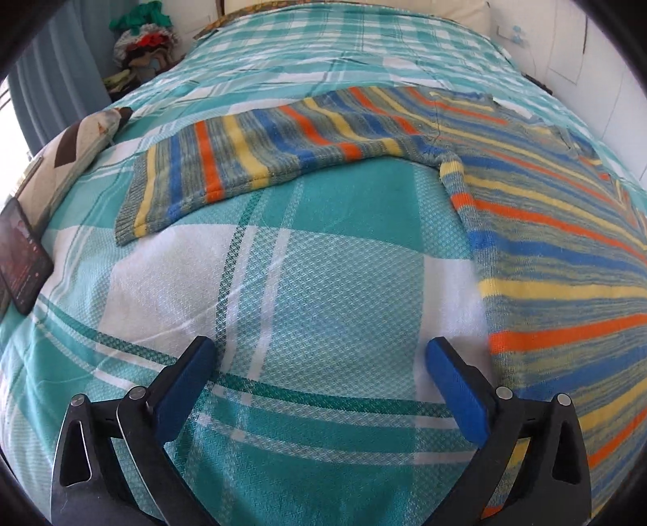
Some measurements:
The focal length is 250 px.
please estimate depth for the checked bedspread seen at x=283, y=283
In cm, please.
10.1 cm
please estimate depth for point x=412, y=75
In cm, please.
28.7 cm
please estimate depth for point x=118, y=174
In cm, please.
17.2 cm
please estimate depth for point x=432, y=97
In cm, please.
21.1 cm
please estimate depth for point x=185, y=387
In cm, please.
6.9 cm
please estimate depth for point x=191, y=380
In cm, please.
7.3 cm
